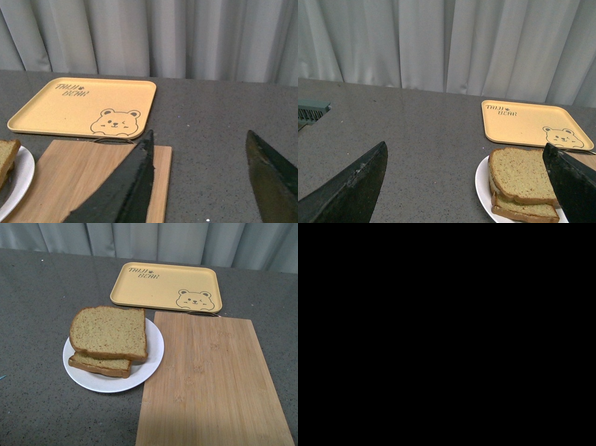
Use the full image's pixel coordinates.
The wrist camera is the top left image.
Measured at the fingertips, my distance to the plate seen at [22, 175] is 41.0cm.
